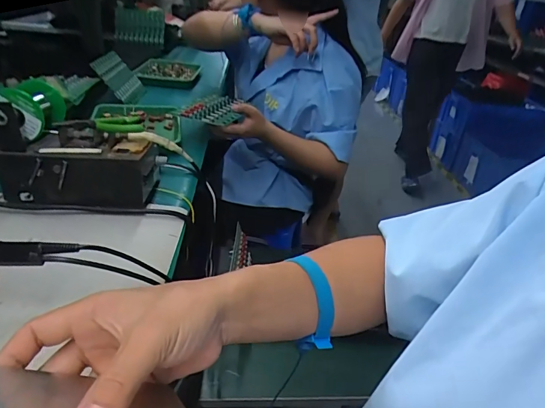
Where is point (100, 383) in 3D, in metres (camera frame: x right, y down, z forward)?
(-0.089, 0.093, 0.213)

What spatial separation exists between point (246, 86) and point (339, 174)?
1.042 ft

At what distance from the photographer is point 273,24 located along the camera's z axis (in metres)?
0.811

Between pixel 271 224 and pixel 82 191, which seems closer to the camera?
pixel 82 191

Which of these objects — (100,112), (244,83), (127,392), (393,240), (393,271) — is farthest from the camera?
(244,83)

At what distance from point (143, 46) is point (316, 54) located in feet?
2.388

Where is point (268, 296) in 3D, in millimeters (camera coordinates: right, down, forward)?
(-3, 72, 318)

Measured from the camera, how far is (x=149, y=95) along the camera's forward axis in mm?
1025

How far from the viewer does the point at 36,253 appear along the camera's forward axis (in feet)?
1.201

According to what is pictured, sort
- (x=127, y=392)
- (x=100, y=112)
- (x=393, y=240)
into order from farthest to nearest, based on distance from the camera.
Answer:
(x=100, y=112), (x=393, y=240), (x=127, y=392)

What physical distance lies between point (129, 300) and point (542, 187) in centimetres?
27.8

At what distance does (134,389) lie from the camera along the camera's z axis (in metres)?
0.217

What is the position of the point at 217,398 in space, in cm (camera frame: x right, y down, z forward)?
(-8.5, 29.8, 63.0)

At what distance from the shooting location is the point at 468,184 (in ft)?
8.179

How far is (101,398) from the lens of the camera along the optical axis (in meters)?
0.207

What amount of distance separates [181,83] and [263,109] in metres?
0.257

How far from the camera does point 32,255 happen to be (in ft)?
1.197

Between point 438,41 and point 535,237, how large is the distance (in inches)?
94.97

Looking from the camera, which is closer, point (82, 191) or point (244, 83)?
point (82, 191)

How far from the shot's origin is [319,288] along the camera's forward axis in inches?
13.93

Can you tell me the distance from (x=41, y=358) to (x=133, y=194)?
29.7 centimetres

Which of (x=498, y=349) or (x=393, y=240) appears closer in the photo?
(x=498, y=349)

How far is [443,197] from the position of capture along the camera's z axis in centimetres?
242.8
